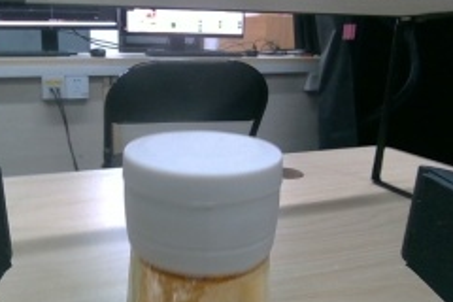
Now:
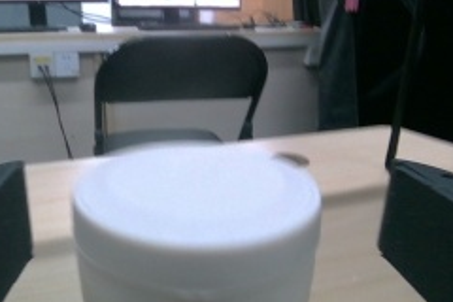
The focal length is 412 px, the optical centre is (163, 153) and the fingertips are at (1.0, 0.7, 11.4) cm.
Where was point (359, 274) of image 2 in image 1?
[341, 264]
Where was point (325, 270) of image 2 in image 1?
[311, 261]
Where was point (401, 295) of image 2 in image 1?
[376, 280]
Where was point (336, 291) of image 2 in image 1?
[319, 276]
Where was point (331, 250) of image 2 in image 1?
[317, 245]
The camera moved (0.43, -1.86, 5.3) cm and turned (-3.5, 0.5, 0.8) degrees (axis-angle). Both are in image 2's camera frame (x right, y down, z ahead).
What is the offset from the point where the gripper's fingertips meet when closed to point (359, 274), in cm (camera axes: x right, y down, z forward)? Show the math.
Same point in image 1: (341, 264)
Lens distortion: small
Without the rotation = (341, 264) rotated by (3.5, -0.5, -0.8) degrees = (336, 235)
Parallax in y = 235 - 274 = -39 px
Pixels from centre = 235 - 153 = 82 px
Depth = (focal length * move down - pixels from centre * move ahead) / parallax = (412 * (-1.86) - 82 * 5.3) / (-39) = (-766.32 - 434.6) / (-39) = -1200.92 / (-39) = 30.8 cm
Right of the camera = (x - centre x) * depth / focal length = (359 - 163) * 30.8 / 412 = 14.7 cm
Down from the camera = (y - centre y) * depth / focal length = (274 - 153) * 30.8 / 412 = 9.0 cm
From the fingertips = (right, down, depth) - fingertips = (14.7, 9.0, 30.8) - (1.0, 0.7, 11.4) = (13.7, 8.3, 19.4) cm
Between the fingers? no
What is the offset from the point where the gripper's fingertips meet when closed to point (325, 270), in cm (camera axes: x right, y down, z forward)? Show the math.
Same point in image 1: (311, 261)
Lens distortion: small
Without the rotation = (311, 261) rotated by (3.5, -0.5, -0.8) degrees = (306, 232)
Parallax in y = 232 - 270 = -38 px
Pixels from centre = 232 - 153 = 79 px
Depth = (focal length * move down - pixels from centre * move ahead) / parallax = (412 * (-1.86) - 79 * 5.3) / (-38) = (-766.32 - 418.7) / (-38) = -1185.02 / (-38) = 31.2 cm
Right of the camera = (x - centre x) * depth / focal length = (325 - 163) * 31.2 / 412 = 12.3 cm
Down from the camera = (y - centre y) * depth / focal length = (270 - 153) * 31.2 / 412 = 8.9 cm
From the fingertips = (right, down, depth) - fingertips = (12.3, 8.9, 31.2) - (1.0, 0.7, 11.4) = (11.3, 8.2, 19.8) cm
Between the fingers? no
